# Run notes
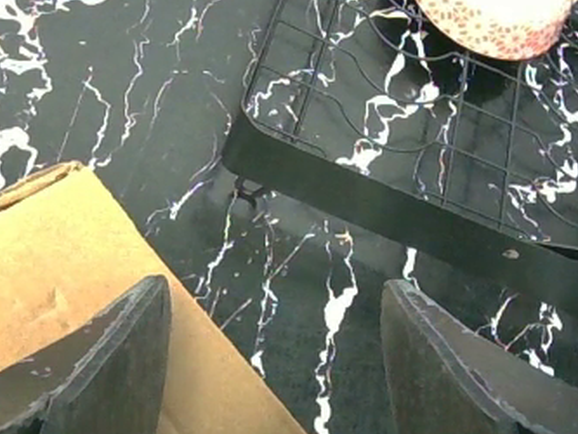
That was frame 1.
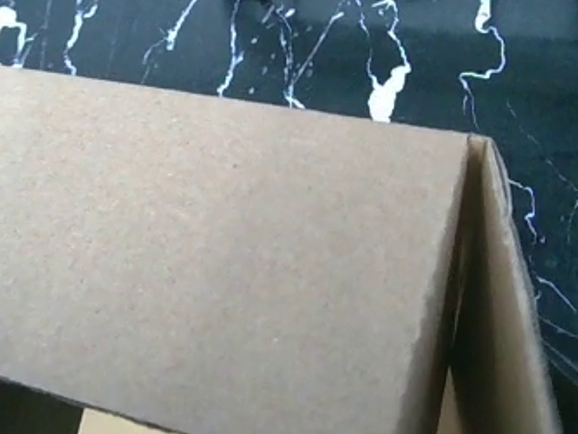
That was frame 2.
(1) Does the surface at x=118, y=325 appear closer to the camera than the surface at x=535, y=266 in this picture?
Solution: yes
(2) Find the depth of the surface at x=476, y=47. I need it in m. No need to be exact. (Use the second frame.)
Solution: 0.27 metres
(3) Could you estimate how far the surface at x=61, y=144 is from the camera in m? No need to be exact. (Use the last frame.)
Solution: 0.11 metres
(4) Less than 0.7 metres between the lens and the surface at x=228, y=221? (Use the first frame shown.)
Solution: yes
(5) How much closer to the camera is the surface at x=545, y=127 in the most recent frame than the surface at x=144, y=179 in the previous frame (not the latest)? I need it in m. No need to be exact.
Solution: 0.10 metres
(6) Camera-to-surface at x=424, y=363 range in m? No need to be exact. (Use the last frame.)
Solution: 0.09 metres
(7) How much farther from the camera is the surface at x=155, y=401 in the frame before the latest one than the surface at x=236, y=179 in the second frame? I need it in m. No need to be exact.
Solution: 0.03 metres
